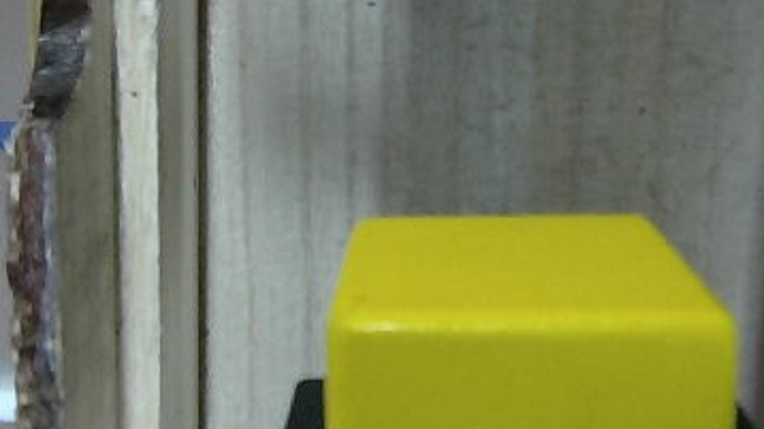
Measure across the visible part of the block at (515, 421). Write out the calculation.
Actual size ≈ 4.9 cm
Endpoints: (327, 421), (733, 421)
Apparent size = 733 − 327 = 406 px
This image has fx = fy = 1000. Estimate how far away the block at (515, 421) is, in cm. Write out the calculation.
Distance = focal length × actual size / apparent size = 1000 × 4.9 / 406 = 12.1 cm
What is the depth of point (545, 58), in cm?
22.7
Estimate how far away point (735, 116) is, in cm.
23.1
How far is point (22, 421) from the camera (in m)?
0.168
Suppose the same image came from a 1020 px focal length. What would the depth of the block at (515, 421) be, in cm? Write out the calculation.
Distance = focal length × actual size / apparent size = 1020 × 4.9 / 406 = 12.3 cm
